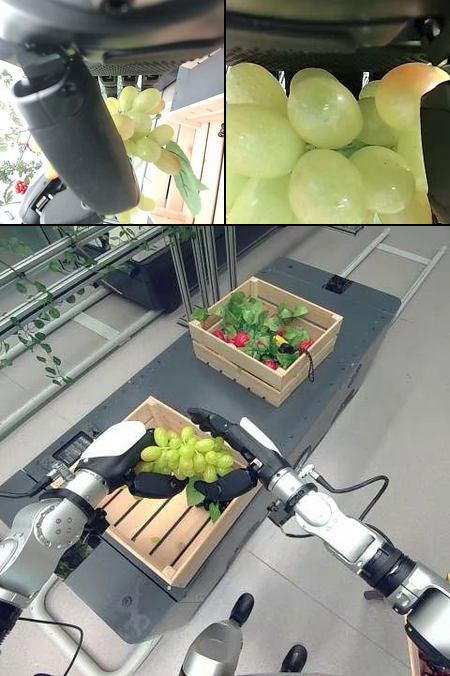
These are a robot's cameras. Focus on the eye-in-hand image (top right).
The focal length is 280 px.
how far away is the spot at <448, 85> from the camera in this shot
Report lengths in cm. 5.9
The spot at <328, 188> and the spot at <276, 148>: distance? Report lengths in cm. 1.8
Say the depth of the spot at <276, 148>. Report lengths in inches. 3.0
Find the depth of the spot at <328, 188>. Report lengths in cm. 7.1
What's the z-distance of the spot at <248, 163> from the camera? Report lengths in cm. 7.4
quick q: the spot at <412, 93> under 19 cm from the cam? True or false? True
